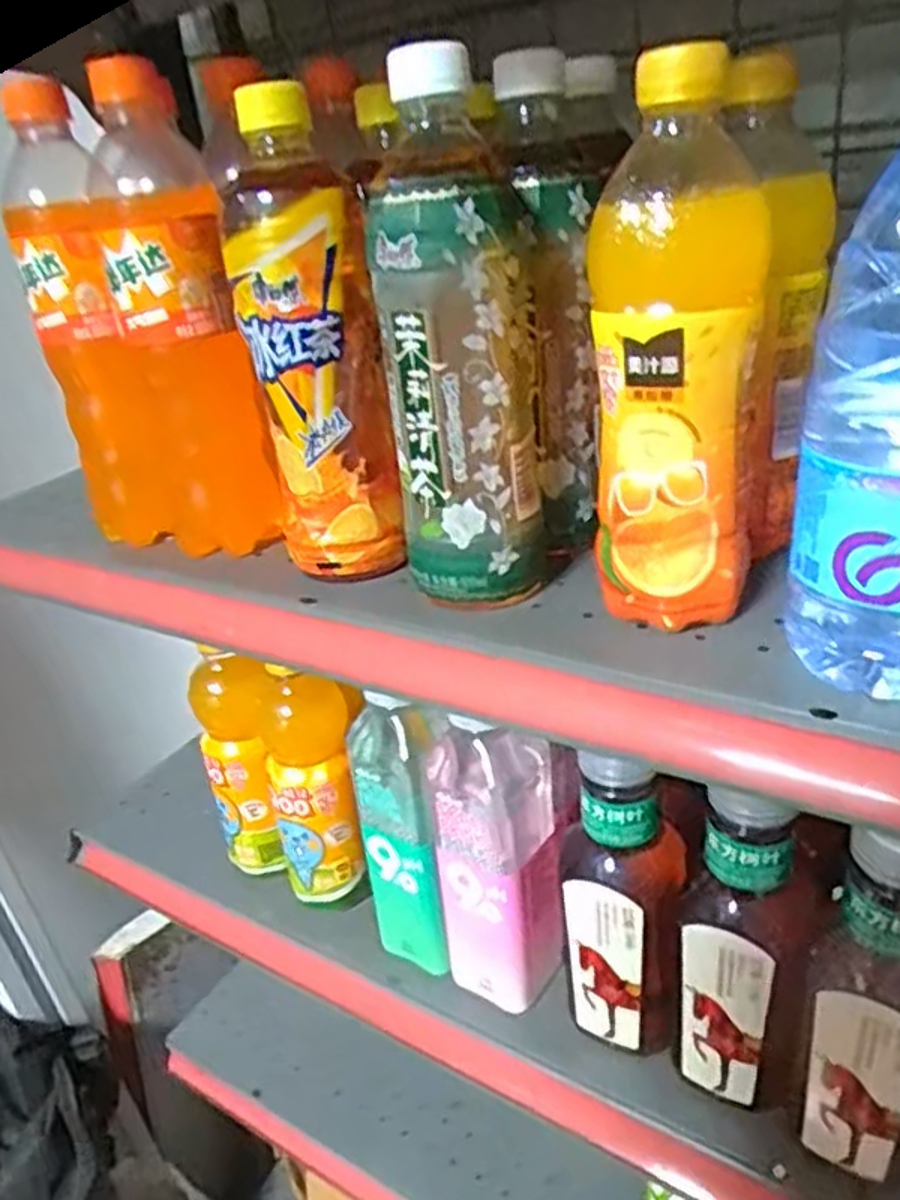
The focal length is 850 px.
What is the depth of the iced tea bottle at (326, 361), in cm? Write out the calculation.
Endpoints: (270, 80), (342, 580)
Physical span ≈ 23.8 cm
Span in the image = √((342 − 270)² + (580 − 80)²) = 505 px
Depth = focal length × physical span / span in the image = 850 × 23.8 / 505 = 40.1 cm
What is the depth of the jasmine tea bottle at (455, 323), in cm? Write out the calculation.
Endpoints: (422, 39), (498, 606)
Physical span ≈ 24.1 cm
Span in the image = √((498 − 422)² + (606 − 39)²) = 572 px
Depth = focal length × physical span / span in the image = 850 × 24.1 / 572 = 35.8 cm
